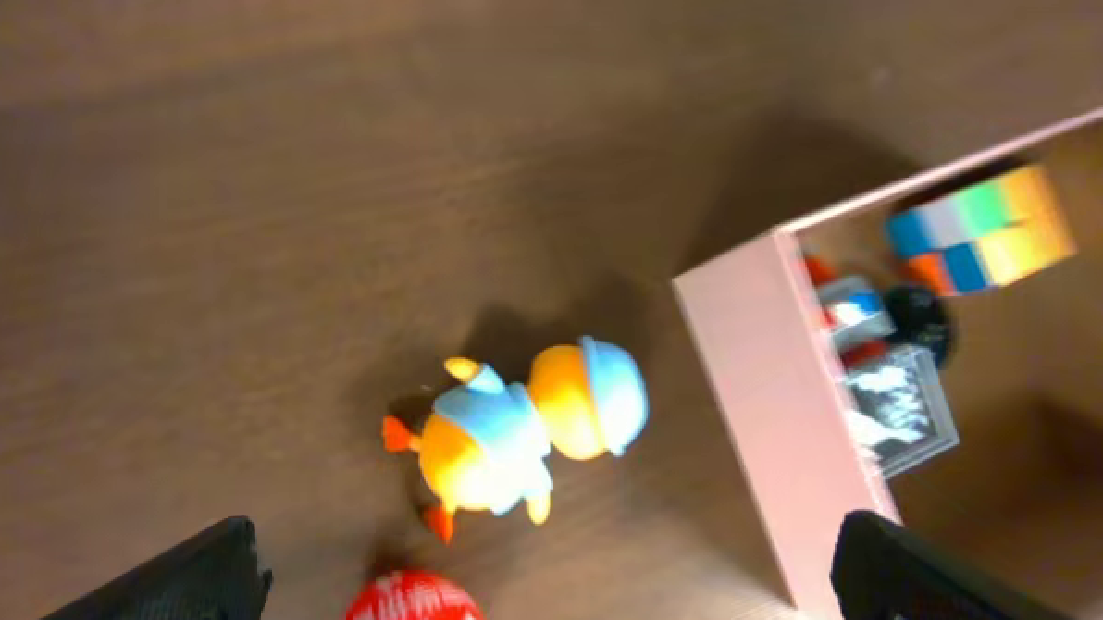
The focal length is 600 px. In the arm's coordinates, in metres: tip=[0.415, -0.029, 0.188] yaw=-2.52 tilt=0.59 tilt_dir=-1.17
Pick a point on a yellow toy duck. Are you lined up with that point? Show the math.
Yellow toy duck: pixel (493, 424)
Where the gripper would land: (497, 459)
Gap right in the picture ≈ -0.001 m
Gap up in the picture ≈ 0.013 m
Picture right, in the arm's axes = (cos(yaw), sin(yaw)) = (cos(-2.52), sin(-2.52)) = (-0.813, -0.582)
Picture up, in the arm's axes = (-sin(yaw), cos(yaw)) = (0.582, -0.813)
Move = gap right * picture right + gap up * picture up = -0.001 * (-0.813, -0.582) + 0.013 * (0.582, -0.813) = (0.008, -0.010) m
Target = tip + move = (0.415, -0.029) + (0.008, -0.010) = (0.423, -0.039) m
Distance to move = sqrt(0.008^2 + (-0.010)^2) = 0.013 m
Lined up (within 0.02 m)? 0.013 < 0.02, so yes
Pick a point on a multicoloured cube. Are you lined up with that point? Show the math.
Multicoloured cube: pixel (983, 237)
Where the gripper would land: (497, 459)
Gap right in the picture ≈ 0.231 m
Gap up in the picture ≈ 0.104 m
Picture right, in the arm's axes = (cos(yaw), sin(yaw)) = (cos(-2.52), sin(-2.52)) = (-0.813, -0.582)
Picture up, in the arm's axes = (-sin(yaw), cos(yaw)) = (0.582, -0.813)
Move = gap right * picture right + gap up * picture up = 0.231 * (-0.813, -0.582) + 0.104 * (0.582, -0.813) = (-0.127, -0.219) m
Target = tip + move = (0.415, -0.029) + (-0.127, -0.219) = (0.288, -0.248) m
Distance to move = sqrt((-0.127)^2 + (-0.219)^2) = 0.253 m
Lined up (within 0.02 m)? 0.253 >= 0.02, so no
